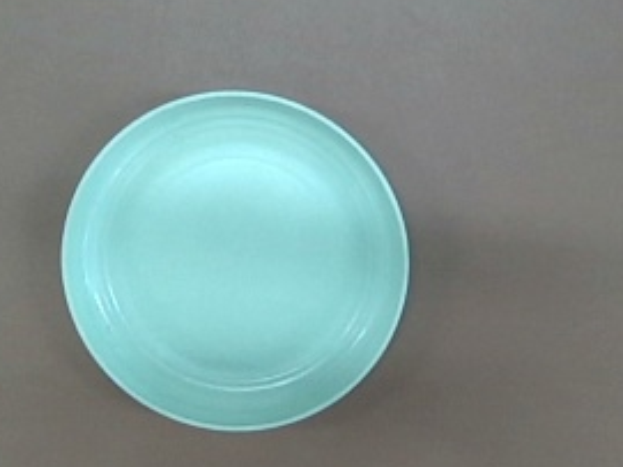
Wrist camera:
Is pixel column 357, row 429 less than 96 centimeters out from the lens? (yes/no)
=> yes
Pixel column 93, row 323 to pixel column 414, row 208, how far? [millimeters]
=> 201 millimeters
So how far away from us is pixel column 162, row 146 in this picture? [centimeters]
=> 51.4 centimeters
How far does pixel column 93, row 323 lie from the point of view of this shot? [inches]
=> 20.5 inches
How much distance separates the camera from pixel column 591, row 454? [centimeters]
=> 55.6 centimeters
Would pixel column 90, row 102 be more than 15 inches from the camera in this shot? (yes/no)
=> yes
